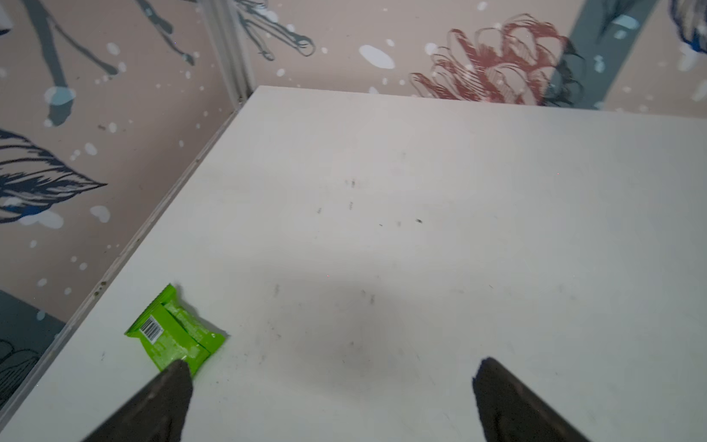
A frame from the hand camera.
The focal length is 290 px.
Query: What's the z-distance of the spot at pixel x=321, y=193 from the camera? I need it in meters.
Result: Close to 0.377 m.
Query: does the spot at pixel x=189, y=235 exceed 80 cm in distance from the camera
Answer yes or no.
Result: no
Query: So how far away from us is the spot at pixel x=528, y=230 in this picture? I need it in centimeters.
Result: I'd say 34.1 cm.
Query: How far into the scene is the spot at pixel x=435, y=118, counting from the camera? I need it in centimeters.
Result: Around 46.9 cm.
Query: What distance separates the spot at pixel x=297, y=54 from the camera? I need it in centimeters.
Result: I'd say 51.7 cm.
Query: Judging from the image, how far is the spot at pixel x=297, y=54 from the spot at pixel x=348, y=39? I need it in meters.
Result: I get 0.099 m.
